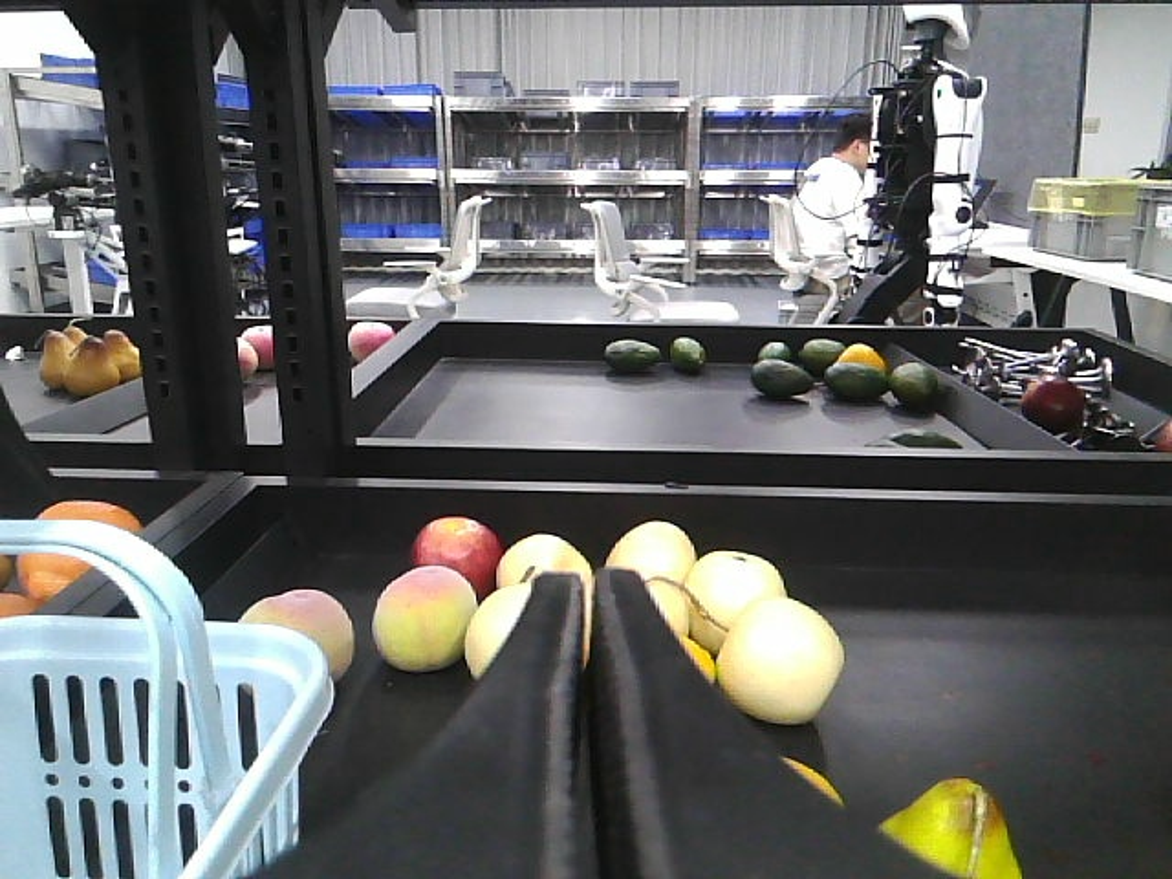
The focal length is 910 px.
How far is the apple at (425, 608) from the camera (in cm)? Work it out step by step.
True size ≈ 7.8 cm
Endpoints: (407, 669), (438, 566)
Apparent size = √((438 − 407)² + (669 − 566)²) = 108 px
Depth = focal length × true size ÷ apparent size = 910 × 7.8 ÷ 108 = 65.7 cm
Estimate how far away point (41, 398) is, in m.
1.389
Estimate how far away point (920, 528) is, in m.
0.834
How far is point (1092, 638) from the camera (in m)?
0.727
